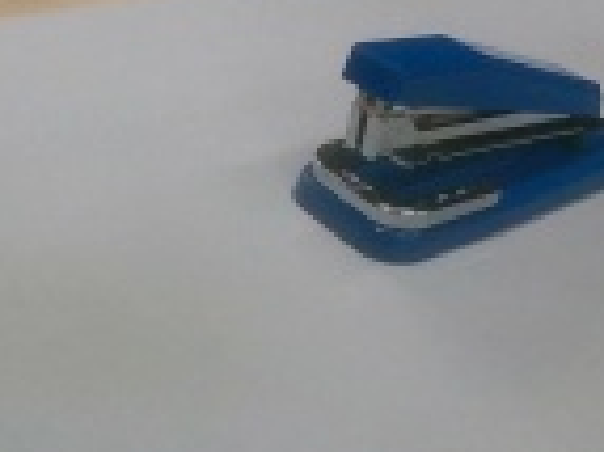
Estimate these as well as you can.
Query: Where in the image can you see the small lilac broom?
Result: No small lilac broom in view, so I can't say.
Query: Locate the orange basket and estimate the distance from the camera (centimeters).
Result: No orange basket in view, so I can't say.
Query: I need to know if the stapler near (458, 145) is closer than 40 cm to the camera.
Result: yep
